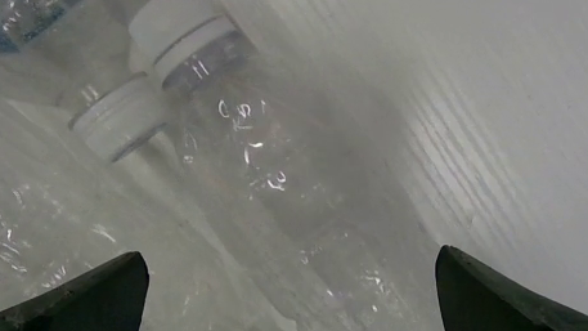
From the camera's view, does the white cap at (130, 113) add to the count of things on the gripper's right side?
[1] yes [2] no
2
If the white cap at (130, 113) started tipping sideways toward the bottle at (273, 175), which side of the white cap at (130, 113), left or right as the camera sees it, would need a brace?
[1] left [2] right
2
